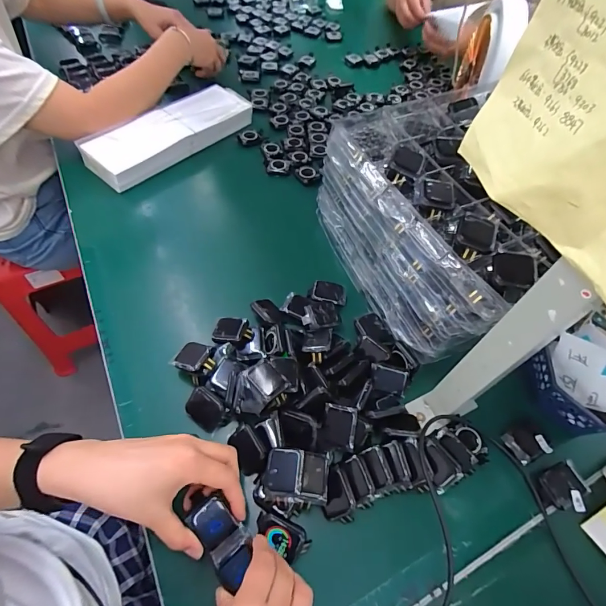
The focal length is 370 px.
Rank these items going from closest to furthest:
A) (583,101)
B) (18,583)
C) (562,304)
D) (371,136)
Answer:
(583,101), (562,304), (18,583), (371,136)

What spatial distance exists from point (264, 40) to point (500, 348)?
100.0 centimetres

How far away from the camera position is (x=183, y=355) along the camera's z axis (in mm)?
437

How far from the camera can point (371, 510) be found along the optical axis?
1.257 feet

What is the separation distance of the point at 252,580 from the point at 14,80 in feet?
2.369

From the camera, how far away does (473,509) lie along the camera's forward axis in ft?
1.259

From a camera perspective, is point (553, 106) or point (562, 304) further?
point (562, 304)

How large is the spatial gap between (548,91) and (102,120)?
711 millimetres

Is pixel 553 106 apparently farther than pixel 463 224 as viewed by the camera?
No

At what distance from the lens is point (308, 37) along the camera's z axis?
0.994 metres

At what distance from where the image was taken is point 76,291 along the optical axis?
132.0 cm

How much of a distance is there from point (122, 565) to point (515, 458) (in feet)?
1.535

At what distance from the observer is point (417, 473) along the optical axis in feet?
1.265

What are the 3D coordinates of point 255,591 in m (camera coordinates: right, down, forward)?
(-0.033, 0.200, 0.259)

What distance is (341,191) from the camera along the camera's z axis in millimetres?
490

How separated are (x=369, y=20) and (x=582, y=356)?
3.617 ft

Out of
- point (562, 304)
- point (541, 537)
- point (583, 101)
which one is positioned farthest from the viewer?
point (541, 537)

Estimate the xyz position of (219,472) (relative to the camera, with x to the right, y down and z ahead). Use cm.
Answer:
(-7.1, 14.5, 32.1)

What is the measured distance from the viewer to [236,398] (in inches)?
15.73

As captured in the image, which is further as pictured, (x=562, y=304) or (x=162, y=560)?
(x=162, y=560)

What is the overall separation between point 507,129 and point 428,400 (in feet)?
1.021

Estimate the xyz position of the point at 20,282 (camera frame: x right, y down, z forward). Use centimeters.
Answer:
(-70.6, -5.0, 94.0)

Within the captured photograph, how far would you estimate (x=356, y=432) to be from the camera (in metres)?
0.404
